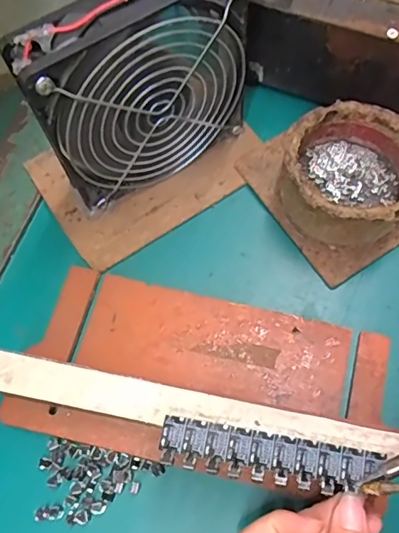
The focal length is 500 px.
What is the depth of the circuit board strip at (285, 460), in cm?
24.0
